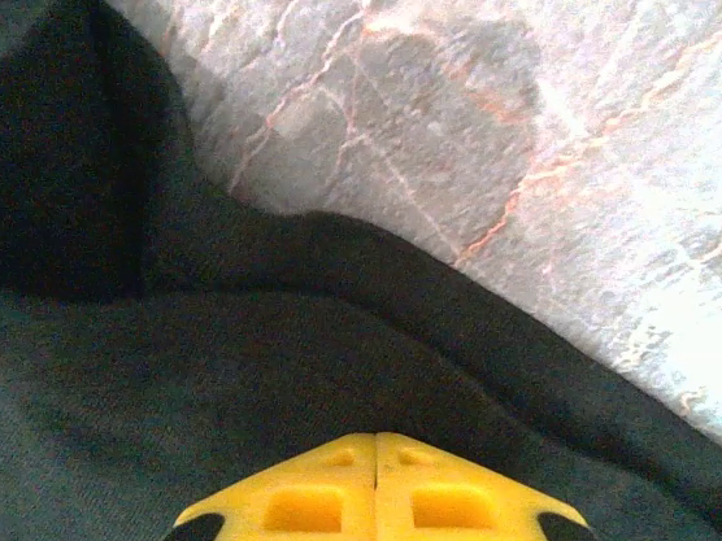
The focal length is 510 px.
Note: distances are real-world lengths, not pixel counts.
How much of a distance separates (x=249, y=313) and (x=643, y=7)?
0.240 ft

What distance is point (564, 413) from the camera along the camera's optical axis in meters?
0.09

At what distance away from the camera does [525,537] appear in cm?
5.8

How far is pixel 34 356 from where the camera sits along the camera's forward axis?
8.6 cm

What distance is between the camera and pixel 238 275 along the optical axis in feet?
0.27

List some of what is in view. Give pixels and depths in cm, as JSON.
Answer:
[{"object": "black cloth", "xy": [152, 374], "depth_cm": 8.7}]

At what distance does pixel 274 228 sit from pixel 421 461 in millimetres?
43

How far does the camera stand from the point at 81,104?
0.08 meters

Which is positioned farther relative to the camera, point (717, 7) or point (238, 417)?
point (238, 417)

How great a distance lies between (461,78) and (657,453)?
70mm

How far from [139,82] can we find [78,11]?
0.01m

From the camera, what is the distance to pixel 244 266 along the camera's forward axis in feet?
0.27

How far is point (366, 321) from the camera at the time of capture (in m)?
0.08

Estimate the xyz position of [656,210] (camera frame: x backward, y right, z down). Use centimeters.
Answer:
(-7.5, 4.5, -0.9)

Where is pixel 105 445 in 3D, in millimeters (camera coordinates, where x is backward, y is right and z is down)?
(-93, -46, 32)

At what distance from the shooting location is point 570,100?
7.2cm

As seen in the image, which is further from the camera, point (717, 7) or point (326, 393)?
point (326, 393)
